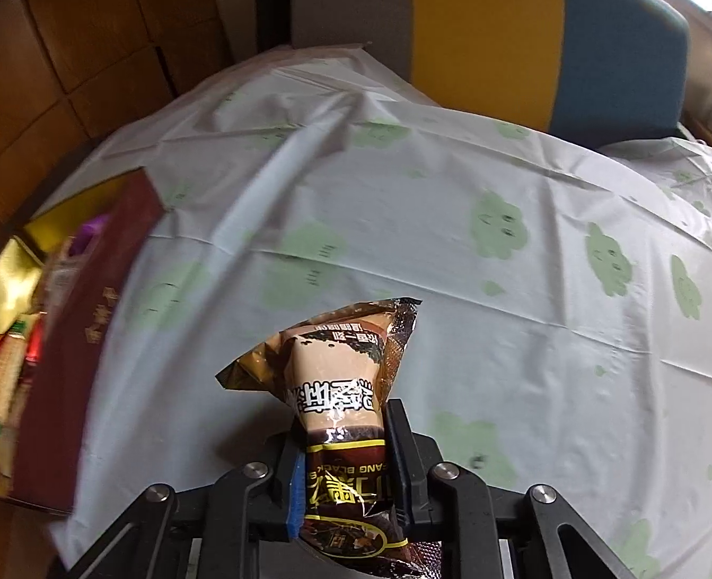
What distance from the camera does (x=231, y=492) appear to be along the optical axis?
62 mm

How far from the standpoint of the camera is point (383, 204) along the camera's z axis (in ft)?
0.732

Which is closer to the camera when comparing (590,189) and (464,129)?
(590,189)

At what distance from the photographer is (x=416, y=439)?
9.0cm

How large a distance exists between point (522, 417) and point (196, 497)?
0.461 feet

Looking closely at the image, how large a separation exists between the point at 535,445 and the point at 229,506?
0.134 metres

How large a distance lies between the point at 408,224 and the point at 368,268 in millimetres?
46

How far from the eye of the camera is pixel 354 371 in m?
0.101

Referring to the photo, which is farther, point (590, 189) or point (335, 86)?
point (335, 86)

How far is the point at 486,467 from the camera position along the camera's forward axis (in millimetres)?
121

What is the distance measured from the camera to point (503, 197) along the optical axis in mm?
225

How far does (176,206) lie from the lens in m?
0.257

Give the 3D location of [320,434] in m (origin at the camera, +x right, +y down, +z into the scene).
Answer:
(-0.010, 0.041, 0.085)

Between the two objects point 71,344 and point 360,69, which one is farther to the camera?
point 360,69

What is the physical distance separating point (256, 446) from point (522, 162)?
298mm

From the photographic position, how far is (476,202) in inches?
8.72

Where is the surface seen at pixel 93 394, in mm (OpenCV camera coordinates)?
(-171, 63, 153)

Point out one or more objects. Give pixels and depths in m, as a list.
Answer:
- table [457,228]: 0.207 m
